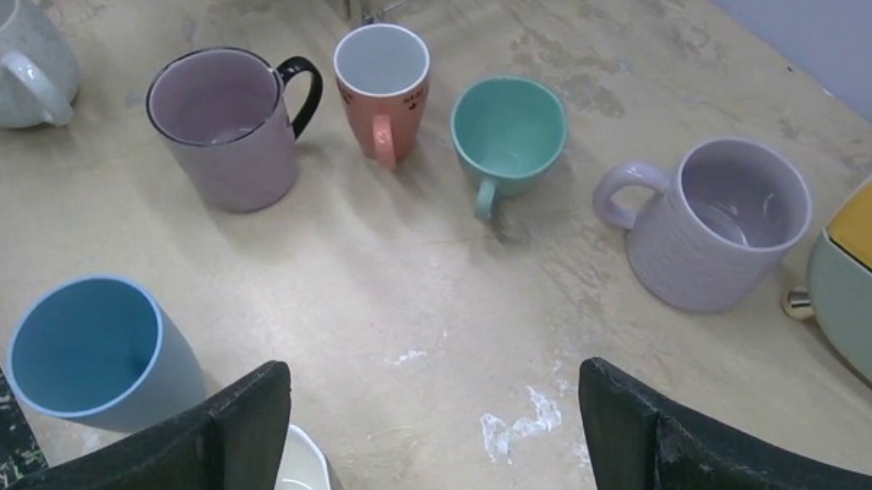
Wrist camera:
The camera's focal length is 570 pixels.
> If you pan a magnifier downward starting at the photo's top edge, which of the blue mug at (99, 359) or the pale green mug at (506, 120) does it pass over first?
The pale green mug
> Should someone push the pale green mug at (506, 120) rightward, as the camera sees it, to bring it within the gripper's reach?
No
> Suppose the gripper picks items starting from the bottom of the frame and working up. Which of the blue mug at (99, 359) or the white mug at (20, 64) does it pick second?
The white mug
> If the blue mug at (99, 359) tows the pale green mug at (506, 120) behind it, which way is the pair heading in the image, right or left?
Left
